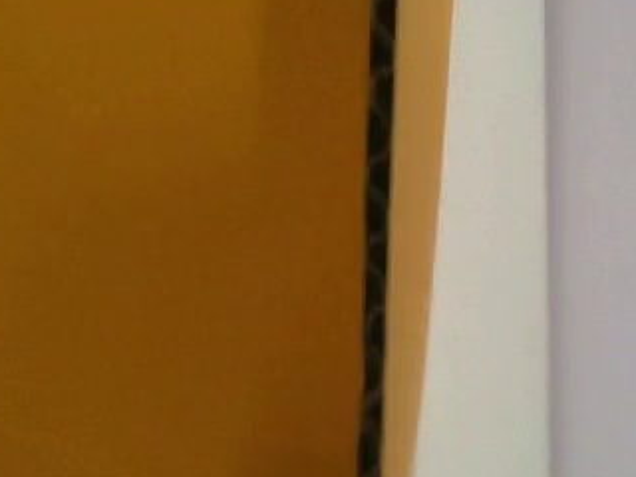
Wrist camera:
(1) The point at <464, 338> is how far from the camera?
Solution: 35.1 cm.
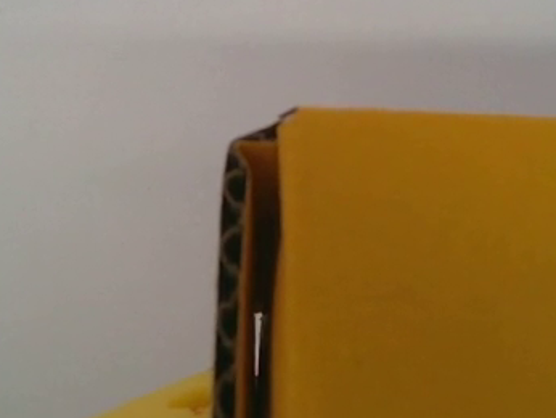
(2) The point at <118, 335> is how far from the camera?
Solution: 19.9 cm.
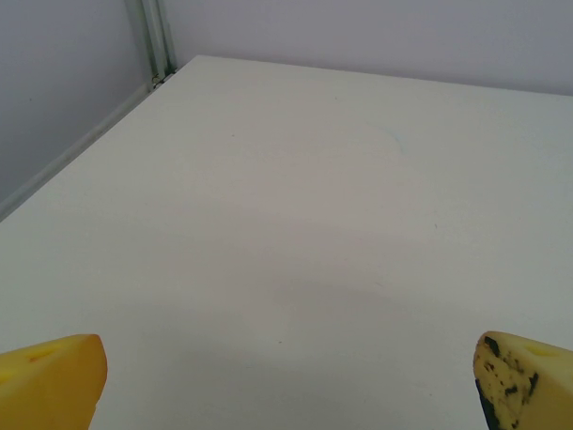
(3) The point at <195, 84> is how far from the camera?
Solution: 39.7 cm.
